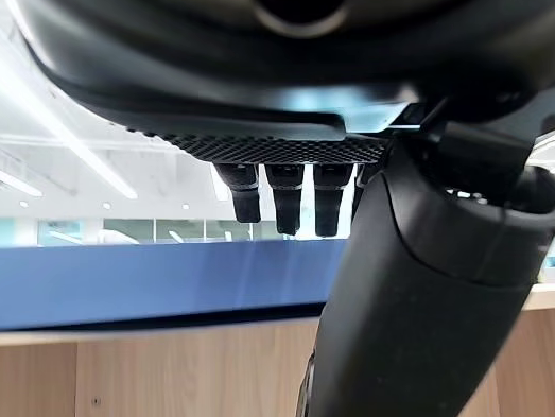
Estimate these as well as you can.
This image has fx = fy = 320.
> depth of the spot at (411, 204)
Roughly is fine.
5 cm
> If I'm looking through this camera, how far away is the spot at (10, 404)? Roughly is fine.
29 cm
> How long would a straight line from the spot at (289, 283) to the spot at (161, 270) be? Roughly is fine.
5 cm
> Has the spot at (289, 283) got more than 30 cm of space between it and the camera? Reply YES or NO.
NO
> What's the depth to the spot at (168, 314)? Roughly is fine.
12 cm
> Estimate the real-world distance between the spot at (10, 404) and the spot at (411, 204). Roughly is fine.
38 cm
